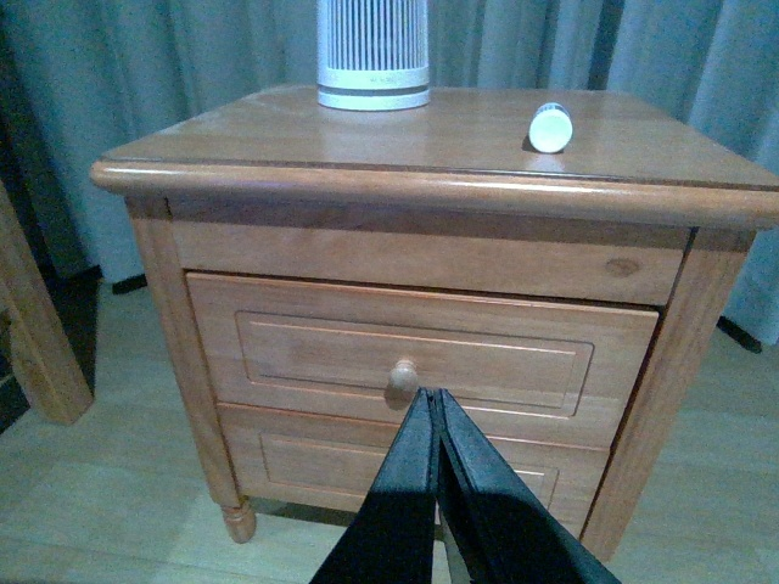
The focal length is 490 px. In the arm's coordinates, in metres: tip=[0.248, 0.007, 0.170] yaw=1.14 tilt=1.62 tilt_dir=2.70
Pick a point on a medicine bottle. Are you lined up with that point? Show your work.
Medicine bottle: at (550, 128)
Going straight down, the gripper lands: below the picture
Offset right in the picture ≈ 0.110 m
Offset up in the picture ≈ 0.293 m
Picture right, in the arm's axes = (cos(yaw), sin(yaw)) = (cos(1.14), sin(1.14)) = (0.418, 0.909)
Picture up, in the arm's axes = (-sin(yaw), cos(yaw)) = (-0.909, 0.418)
Move = offset right × picture right + offset up × picture up = 0.110 × (0.418, 0.909) + 0.293 × (-0.909, 0.418) = (-0.220, 0.222) m
New position = tip + move = (0.248, 0.007) + (-0.220, 0.222) = (0.028, 0.229) m
Distance to move = √((-0.220)² + 0.222²) = 0.313 m
Lined up (within 0.02 m)? 0.313 ≥ 0.02, so no
